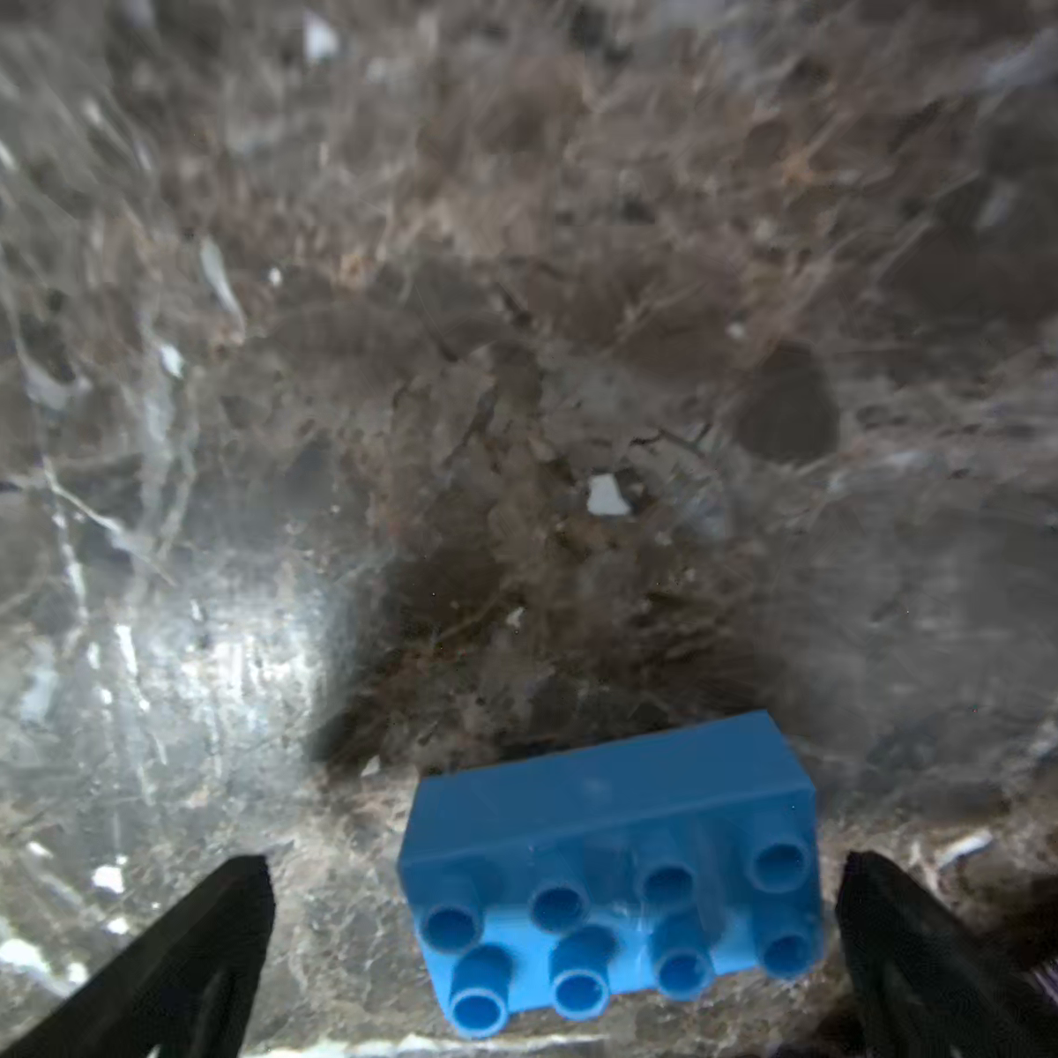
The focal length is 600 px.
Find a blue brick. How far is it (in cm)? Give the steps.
Pixel: (611, 868)
Edge pixels: (414, 918), (814, 837)
Apparent span = sqrt((814 - 414)^2 + (918 - 837)^2) = 408 px
Real span ≈ 6.0 cm
Distance from the camera = focal length * real span / apparent span = 600 * 6.0 / 408 = 8.8 cm
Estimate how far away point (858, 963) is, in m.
0.09
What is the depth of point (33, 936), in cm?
11.7
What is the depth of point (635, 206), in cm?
8.3
